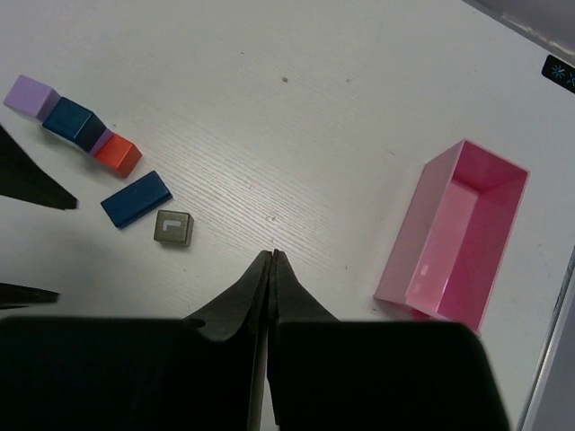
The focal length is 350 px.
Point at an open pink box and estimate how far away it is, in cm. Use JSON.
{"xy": [454, 233], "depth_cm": 38.8}
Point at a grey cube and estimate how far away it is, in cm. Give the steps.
Position in the image: (172, 227)
Edge pixels: (155, 225), (191, 231)
Apparent span = √((191 - 155)² + (231 - 225)²) = 36 px
Real span ≈ 3.3 cm
Depth = focal length × real span / apparent span = 350 × 3.3 / 36 = 32.1 cm
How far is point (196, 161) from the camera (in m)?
0.36
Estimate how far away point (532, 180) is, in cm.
41.6
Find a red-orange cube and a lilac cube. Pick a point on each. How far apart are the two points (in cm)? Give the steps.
Red-orange cube: pixel (118, 155), depth ≈ 32.6 cm
Lilac cube: pixel (31, 95), depth ≈ 29.4 cm
Offset across the image ≈ 7.4 cm
Depth offset = 32.6 - 29.4 = 3.2 cm
Total distance = √(offset across the image² + depth offset²) = √(7.4² + 3.2²) = 8.1 cm
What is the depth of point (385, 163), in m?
0.39
